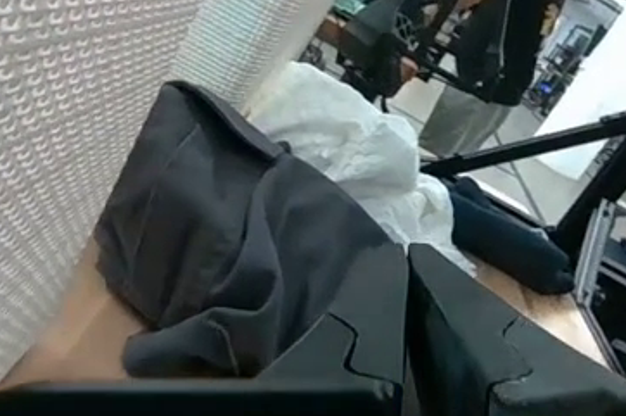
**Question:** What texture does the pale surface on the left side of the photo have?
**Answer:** It has a regular, repeating pattern of small raised or perforated shapes.

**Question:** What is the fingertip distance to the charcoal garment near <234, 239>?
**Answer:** 0.205 meters.

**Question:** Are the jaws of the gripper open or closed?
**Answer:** The jaws of the gripper appear to be closed or very nearly closed.

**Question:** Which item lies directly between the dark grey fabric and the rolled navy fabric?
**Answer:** The crumpled white fabric.

